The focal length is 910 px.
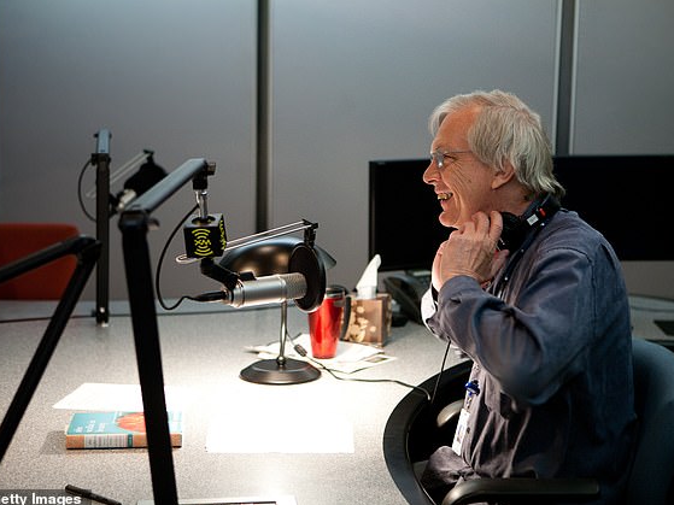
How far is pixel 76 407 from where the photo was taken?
1.90m

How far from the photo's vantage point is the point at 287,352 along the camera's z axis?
242cm

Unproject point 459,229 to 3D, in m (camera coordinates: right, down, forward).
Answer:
(0.24, -0.05, 1.79)

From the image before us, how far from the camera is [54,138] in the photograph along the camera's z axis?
12.9 feet

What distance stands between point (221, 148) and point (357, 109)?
625 mm

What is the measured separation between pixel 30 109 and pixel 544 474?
3042 millimetres

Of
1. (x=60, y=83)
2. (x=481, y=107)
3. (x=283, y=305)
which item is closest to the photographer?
(x=481, y=107)

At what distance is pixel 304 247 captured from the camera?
6.58 feet

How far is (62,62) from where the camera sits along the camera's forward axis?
12.8ft

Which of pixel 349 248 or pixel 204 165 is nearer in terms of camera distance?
pixel 204 165

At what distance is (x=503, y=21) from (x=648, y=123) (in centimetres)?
79

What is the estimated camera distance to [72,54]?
3.91 meters

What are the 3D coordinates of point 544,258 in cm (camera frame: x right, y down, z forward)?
(35, 1, 154)

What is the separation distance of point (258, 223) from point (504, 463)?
2605 mm

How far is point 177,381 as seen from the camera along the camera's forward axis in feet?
6.99

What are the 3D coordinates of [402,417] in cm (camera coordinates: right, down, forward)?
(13, 34, 188)

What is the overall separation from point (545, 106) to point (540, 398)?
289 cm

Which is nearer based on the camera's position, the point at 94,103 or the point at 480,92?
the point at 480,92

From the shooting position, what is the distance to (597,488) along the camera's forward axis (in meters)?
1.42

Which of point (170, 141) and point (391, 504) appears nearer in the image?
point (391, 504)

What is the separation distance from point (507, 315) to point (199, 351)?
115 centimetres

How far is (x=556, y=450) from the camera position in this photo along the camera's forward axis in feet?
5.16

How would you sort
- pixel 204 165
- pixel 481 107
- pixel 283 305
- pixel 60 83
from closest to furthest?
1. pixel 204 165
2. pixel 481 107
3. pixel 283 305
4. pixel 60 83
